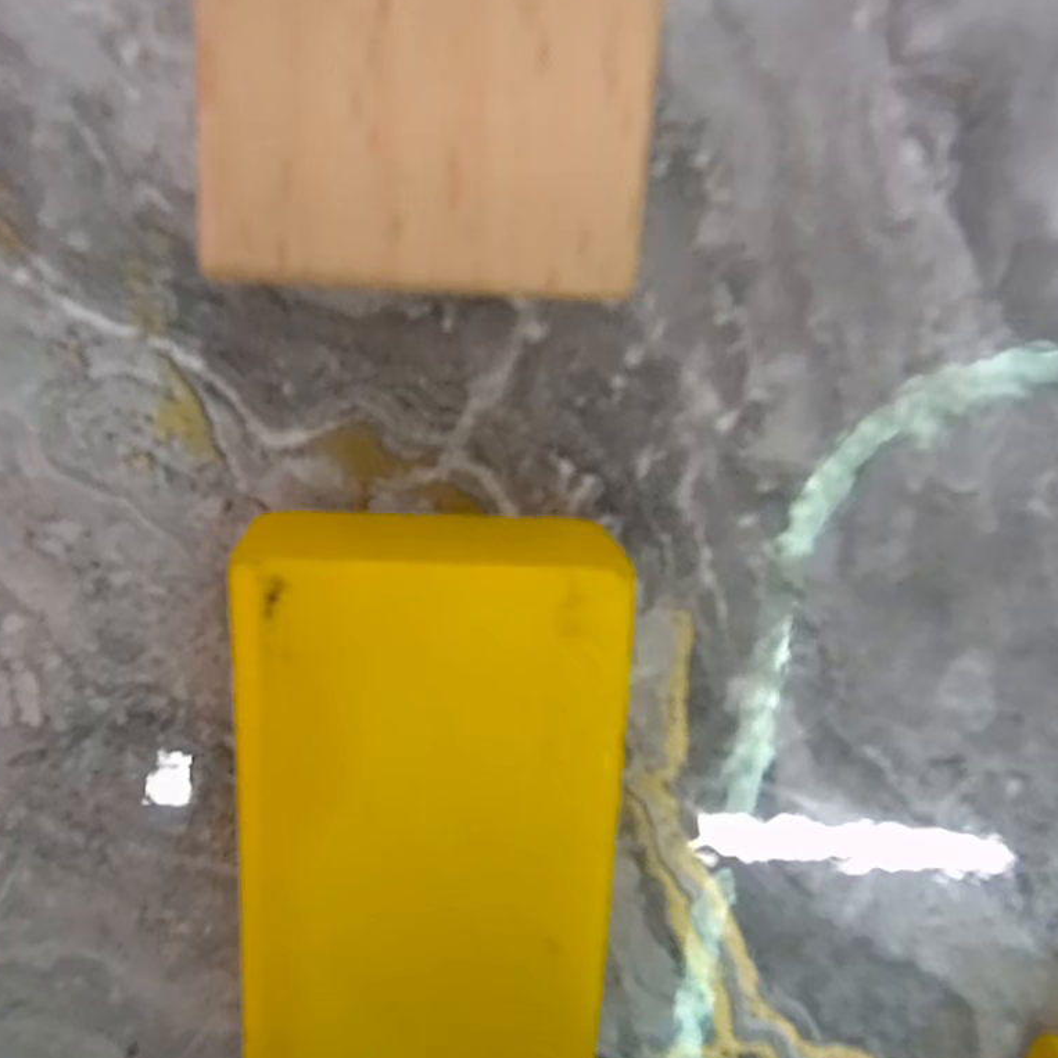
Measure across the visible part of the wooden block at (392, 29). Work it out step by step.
Real span ≈ 2.9 cm
Edges: (194, 29), (660, 29)
Span in the image = 660 − 194 = 466 px
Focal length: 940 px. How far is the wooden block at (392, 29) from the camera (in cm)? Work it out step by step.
Depth = focal length × real span ÷ span in the image = 940 × 2.9 ÷ 466 = 5.8 cm
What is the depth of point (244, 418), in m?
0.079
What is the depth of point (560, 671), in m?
0.070
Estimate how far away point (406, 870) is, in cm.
7.3
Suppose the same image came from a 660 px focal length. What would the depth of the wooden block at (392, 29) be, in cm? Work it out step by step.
Depth = focal length × real span ÷ span in the image = 660 × 2.9 ÷ 466 = 4.1 cm
